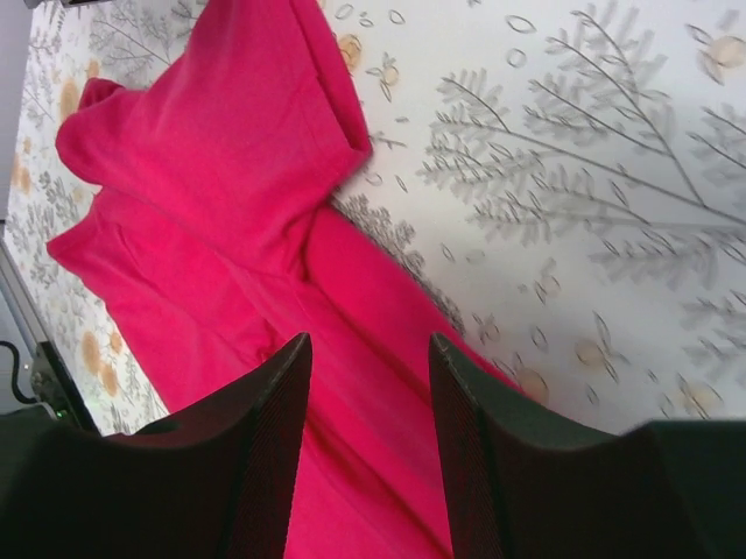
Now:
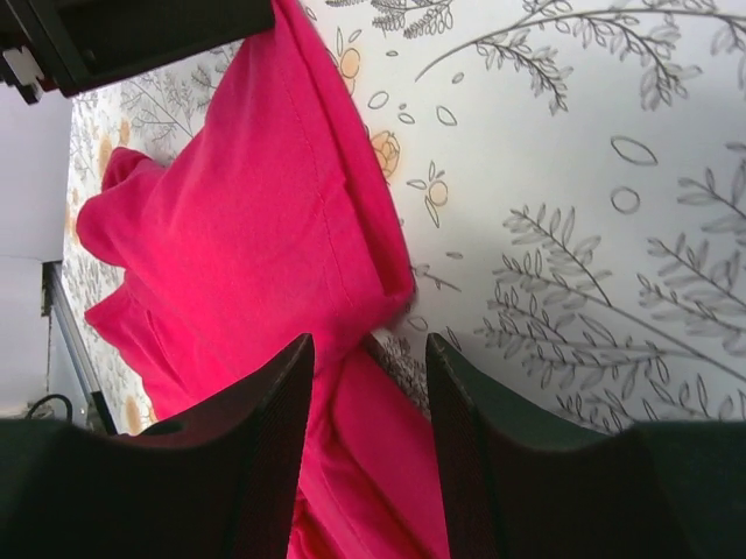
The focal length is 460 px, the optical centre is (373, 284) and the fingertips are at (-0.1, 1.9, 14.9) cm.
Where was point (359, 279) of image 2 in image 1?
[330, 143]
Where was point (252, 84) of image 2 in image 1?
[234, 10]
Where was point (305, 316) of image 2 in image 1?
[284, 181]
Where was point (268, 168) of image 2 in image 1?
[249, 76]
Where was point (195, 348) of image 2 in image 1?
[171, 248]
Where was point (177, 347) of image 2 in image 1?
[150, 256]
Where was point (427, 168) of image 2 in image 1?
[381, 58]
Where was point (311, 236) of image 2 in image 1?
[288, 123]
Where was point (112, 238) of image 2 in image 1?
[93, 151]
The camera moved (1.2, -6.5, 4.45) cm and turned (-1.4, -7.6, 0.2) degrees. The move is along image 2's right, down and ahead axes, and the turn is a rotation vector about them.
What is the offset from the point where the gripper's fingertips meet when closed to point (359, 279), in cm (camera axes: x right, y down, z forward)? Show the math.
Same point in image 1: (330, 143)
Lens distortion: small
Corrected for the turn = (330, 143) rotated by (1.4, 7.6, -0.2) degrees = (391, 131)
Parallax in y = 131 - 279 = -148 px
Pixels from centre = 131 - 284 = -153 px
Depth = (focal length * move down - pixels from centre * move ahead) / parallax = (460 * (-6.5) - (-153) * 4.45) / (-148) = (-2990 - (-680.85)) / (-148) = -2309.15 / (-148) = 15.6 cm
Right of the camera = (x - centre x) * depth / focal length = (359 - 373) * 15.6 / 460 = -0.5 cm
Down from the camera = (y - centre y) * depth / focal length = (279 - 284) * 15.6 / 460 = -0.2 cm
Offset = (right, down, depth) - fingertips = (-0.5, -0.2, 15.6) - (-0.1, 1.9, 14.9) = (-0.4, -2.1, 0.7) cm
Between the fingers? no
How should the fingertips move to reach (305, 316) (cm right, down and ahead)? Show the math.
Same point in image 1: (284, 181)
Lens distortion: small
Corrected for the turn = (284, 181) rotated by (1.4, 7.6, -0.2) degrees = (345, 171)
Parallax in y = 171 - 316 = -145 px
Pixels from centre = 171 - 284 = -113 px
Depth = (focal length * move down - pixels from centre * move ahead) / parallax = (460 * (-6.5) - (-113) * 4.45) / (-145) = (-2990 - (-502.85)) / (-145) = -2487.15 / (-145) = 17.2 cm
Right of the camera = (x - centre x) * depth / focal length = (305 - 373) * 17.2 / 460 = -2.5 cm
Down from the camera = (y - centre y) * depth / focal length = (316 - 284) * 17.2 / 460 = 1.2 cm
Offset = (right, down, depth) - fingertips = (-2.5, 1.2, 17.2) - (-0.1, 1.9, 14.9) = (-2.4, -0.7, 2.3) cm
Between the fingers? no
